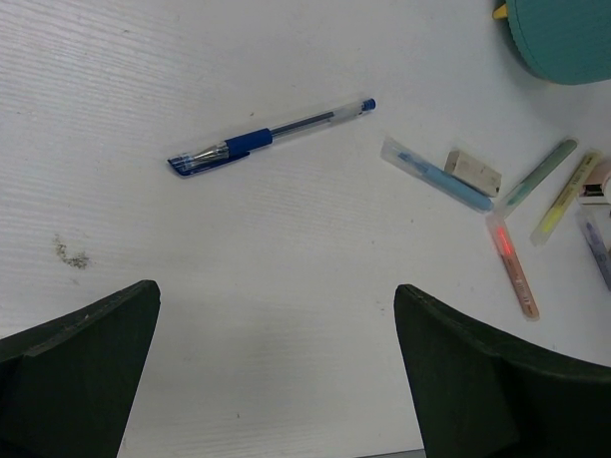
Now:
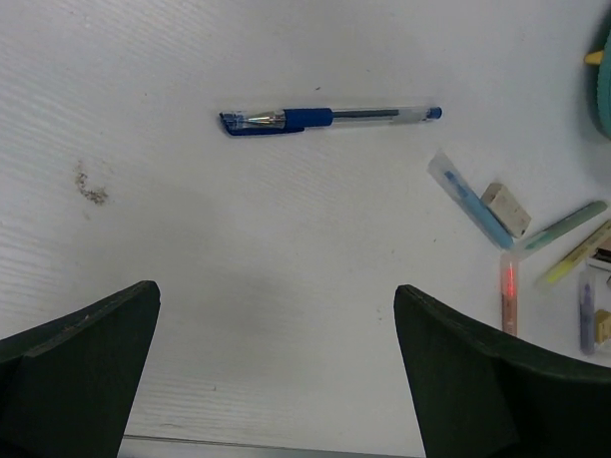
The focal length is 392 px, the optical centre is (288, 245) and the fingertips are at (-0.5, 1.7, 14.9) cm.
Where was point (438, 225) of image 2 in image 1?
[410, 205]
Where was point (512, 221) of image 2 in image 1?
[482, 182]
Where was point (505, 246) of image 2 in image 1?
[486, 208]
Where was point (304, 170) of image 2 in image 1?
[261, 189]
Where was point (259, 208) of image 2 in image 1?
[230, 233]
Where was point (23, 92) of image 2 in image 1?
out of view
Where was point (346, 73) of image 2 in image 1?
[273, 94]
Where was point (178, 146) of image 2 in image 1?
[139, 198]
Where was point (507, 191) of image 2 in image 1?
[467, 155]
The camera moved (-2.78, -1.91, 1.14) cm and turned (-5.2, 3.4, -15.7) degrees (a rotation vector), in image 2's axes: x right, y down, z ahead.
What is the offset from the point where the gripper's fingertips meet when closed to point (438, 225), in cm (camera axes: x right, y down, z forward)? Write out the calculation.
Same point in image 1: (410, 205)
Lens distortion: small
With the camera's turn undone = (410, 205) rotated by (5.2, -3.4, 15.7) degrees = (397, 201)
Parallax in x = 397 − 438 = -41 px
Pixels from centre = 397 − 288 = 109 px
Depth = (focal length × move right − pixels from centre × move ahead) ÷ parallax = (392 × (-2.78) − 109 × 1.14) ÷ (-41) = (-1089.76 − 124.26) ÷ (-41) = -1214.02 ÷ (-41) = 29.6 cm
Right of the camera = (x − centre x) × depth ÷ focal length = (438 − 288) × 29.6 ÷ 392 = 11.3 cm
Down from the camera = (y − centre y) × depth ÷ focal length = (225 − 245) × 29.6 ÷ 392 = -1.5 cm
From the fingertips = (right, down, depth) − fingertips = (11.3, -1.5, 29.6) − (-0.5, 1.7, 14.9) = (11.8, -3.2, 14.7) cm
Between the fingers? no
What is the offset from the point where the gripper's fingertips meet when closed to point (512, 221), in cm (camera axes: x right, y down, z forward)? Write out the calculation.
Same point in image 1: (482, 182)
Lens distortion: small
With the camera's turn undone = (482, 182) rotated by (5.2, -3.4, 15.7) degrees = (471, 199)
Parallax in x = 471 − 512 = -41 px
Pixels from centre = 471 − 288 = 183 px
Depth = (focal length × move right − pixels from centre × move ahead) ÷ parallax = (392 × (-2.78) − 183 × 1.14) ÷ (-41) = (-1089.76 − 208.62) ÷ (-41) = -1298.38 ÷ (-41) = 31.7 cm
Right of the camera ≈ 18.4 cm
Down from the camera ≈ -2.0 cm
From the fingertips = (right, down, depth) − fingertips = (18.4, -2.0, 31.7) − (-0.5, 1.7, 14.9) = (18.9, -3.7, 16.8) cm
Between the fingers? no
